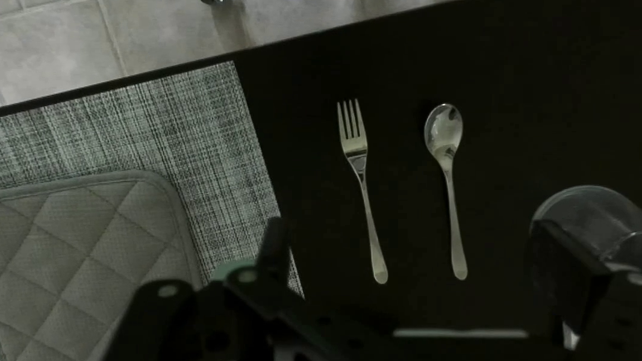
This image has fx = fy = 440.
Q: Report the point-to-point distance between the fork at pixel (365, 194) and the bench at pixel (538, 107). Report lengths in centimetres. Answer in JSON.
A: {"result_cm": 16.8}
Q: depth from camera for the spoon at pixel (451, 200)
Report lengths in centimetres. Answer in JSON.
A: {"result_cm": 40.2}
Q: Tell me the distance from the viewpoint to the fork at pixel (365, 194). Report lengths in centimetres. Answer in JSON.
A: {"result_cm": 40.2}
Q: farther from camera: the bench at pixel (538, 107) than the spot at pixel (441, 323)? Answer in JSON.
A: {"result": false}
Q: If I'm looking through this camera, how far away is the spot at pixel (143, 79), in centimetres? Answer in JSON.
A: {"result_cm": 37.2}
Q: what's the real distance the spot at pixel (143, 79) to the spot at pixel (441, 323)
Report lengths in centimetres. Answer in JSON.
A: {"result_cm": 36.2}
